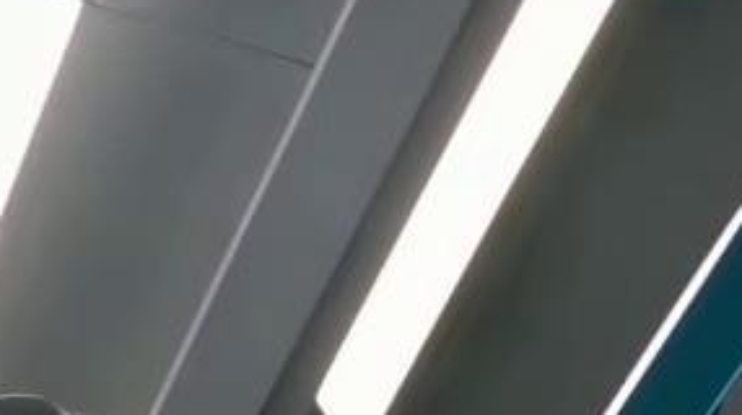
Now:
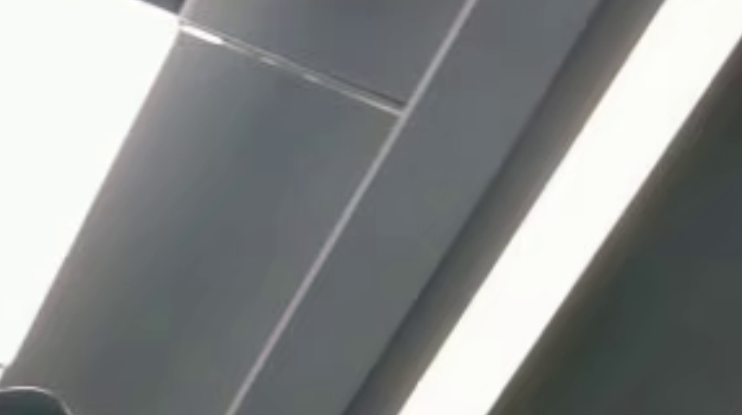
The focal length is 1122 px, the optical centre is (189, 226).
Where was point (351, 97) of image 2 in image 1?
[261, 59]
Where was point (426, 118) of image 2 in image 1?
[337, 79]
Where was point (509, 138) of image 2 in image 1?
[419, 94]
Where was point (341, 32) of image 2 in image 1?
[246, 0]
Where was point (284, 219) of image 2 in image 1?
[204, 190]
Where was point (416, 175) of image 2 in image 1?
[331, 136]
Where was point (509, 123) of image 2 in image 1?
[418, 79]
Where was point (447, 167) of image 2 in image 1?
[361, 126]
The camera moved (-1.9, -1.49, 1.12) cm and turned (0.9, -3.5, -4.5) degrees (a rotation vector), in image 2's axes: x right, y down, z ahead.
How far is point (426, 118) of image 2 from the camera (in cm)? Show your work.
In image 1: (337, 79)
Lens distortion: small
Corrected for the turn = (337, 79) rotated by (-0.9, 3.5, 4.5) degrees = (418, 110)
Shift in x = 418 - 426 = -8 px, too small to triangulate
Estimated depth ≈ 238.4 cm
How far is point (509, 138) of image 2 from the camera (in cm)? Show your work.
In image 1: (419, 94)
Lens distortion: small
Corrected for the turn = (419, 94) rotated by (-0.9, 3.5, 4.5) degrees = (500, 131)
Shift in x = 500 - 509 = -9 px, too small to triangulate
Estimated depth ≈ 242.4 cm
